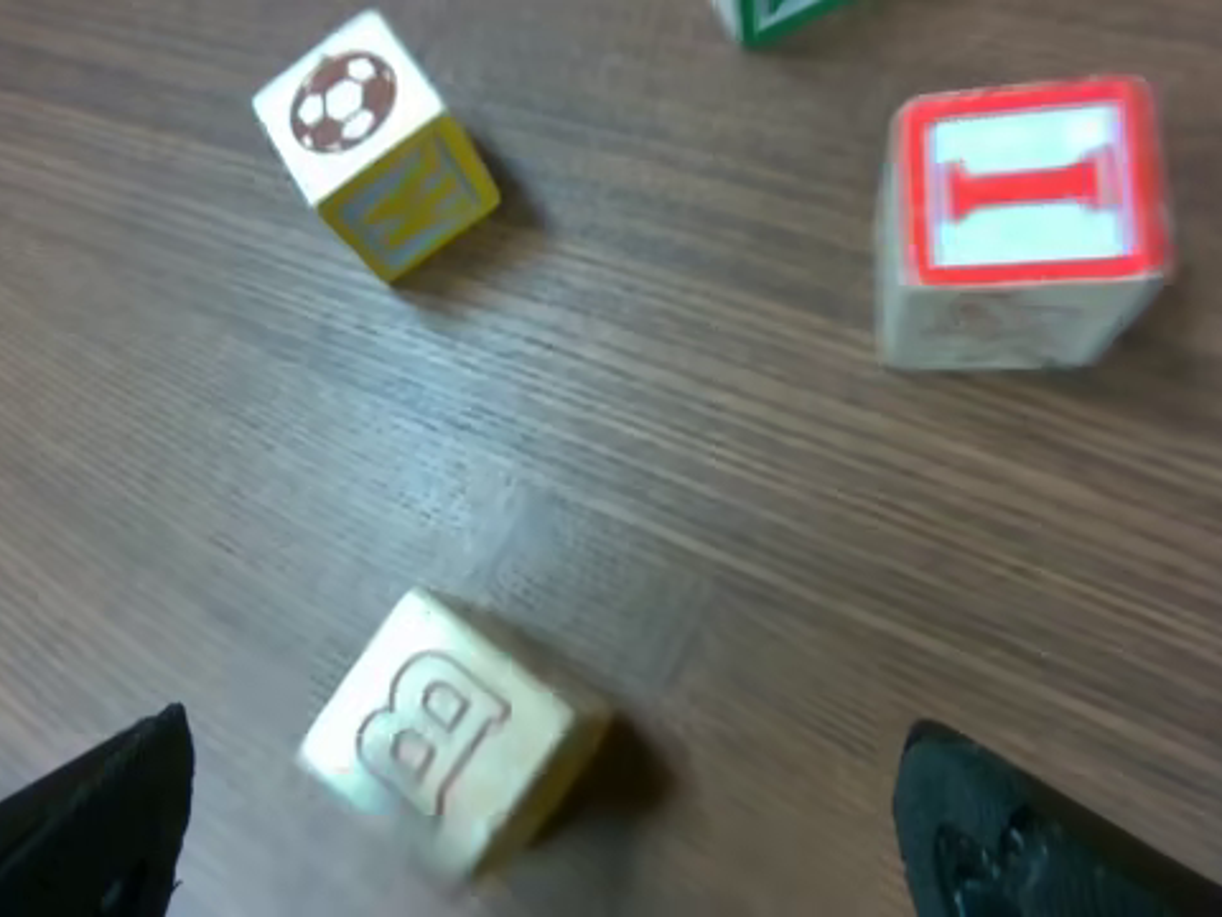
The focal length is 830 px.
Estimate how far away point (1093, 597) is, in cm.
12.9
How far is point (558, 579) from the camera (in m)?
0.149
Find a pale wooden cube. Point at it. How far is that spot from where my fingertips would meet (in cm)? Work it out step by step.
Where the fingertips would meet: pixel (543, 758), depth ≈ 9.5 cm
Pale wooden cube: pixel (446, 742), depth ≈ 11.7 cm
Forward = object depth − fingertip depth = 11.7 − 9.5 = 2.2 cm
Right of the fingertips ≈ -1.4 cm
Down from the fingertips ≈ 0.6 cm
Straight-line distance = √(forward² + right² + down²) = √(2.2² + (-1.4)² + 0.6²) = 2.7 cm
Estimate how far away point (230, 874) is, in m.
0.148
